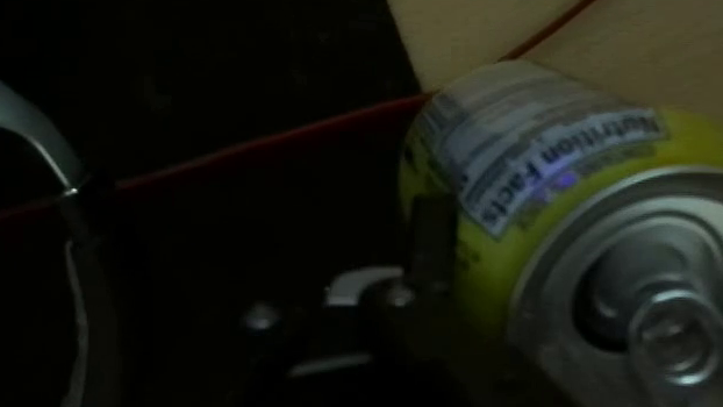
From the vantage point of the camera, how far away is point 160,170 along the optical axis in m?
0.315

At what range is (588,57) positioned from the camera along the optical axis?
302 mm

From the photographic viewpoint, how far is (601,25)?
298 millimetres

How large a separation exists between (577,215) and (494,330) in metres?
0.025

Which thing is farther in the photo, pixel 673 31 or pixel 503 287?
pixel 673 31

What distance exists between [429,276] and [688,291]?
0.151ft

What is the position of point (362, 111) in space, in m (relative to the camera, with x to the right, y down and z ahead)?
(0.000, -0.033, 0.306)

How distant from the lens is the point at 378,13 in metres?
0.298

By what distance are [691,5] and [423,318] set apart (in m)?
0.228

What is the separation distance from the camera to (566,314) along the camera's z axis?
0.483 feet

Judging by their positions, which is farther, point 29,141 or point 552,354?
point 29,141

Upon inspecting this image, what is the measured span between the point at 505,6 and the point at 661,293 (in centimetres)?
17.8

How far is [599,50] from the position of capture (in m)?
0.301

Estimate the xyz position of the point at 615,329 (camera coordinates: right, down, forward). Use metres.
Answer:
(0.045, 0.022, 0.147)

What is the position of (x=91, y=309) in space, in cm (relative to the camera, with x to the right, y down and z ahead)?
(-7.9, 3.1, 26.8)

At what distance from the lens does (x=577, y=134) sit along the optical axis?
0.155 m

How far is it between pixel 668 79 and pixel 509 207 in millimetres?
182

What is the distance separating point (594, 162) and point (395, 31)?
0.164m

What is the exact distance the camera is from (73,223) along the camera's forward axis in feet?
0.857

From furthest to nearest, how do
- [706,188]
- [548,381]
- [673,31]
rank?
[673,31], [706,188], [548,381]

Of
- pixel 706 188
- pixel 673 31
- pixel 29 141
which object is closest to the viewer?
pixel 706 188

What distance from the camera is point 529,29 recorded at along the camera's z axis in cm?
29.9

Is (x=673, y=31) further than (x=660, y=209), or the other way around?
(x=673, y=31)
